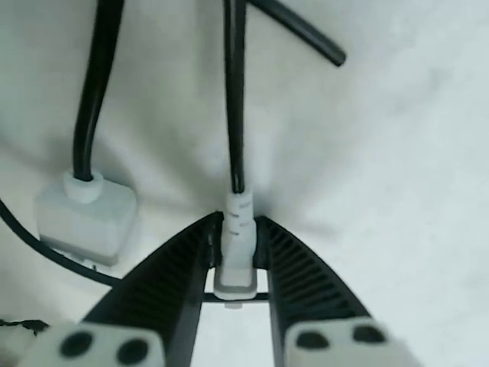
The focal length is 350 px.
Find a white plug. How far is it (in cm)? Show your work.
Pixel: (85, 218)
Opposite edges: (39, 194), (129, 234)
Span in pixels = sqrt((129 - 39)^2 + (234 - 194)^2) = 98 px
Actual span: about 3.2 cm
Distance from the camera = focal length * actual span / span in pixels = 350 * 3.2 / 98 = 11.4 cm
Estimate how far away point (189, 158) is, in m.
0.113
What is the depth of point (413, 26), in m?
0.076
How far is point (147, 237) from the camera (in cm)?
14.4
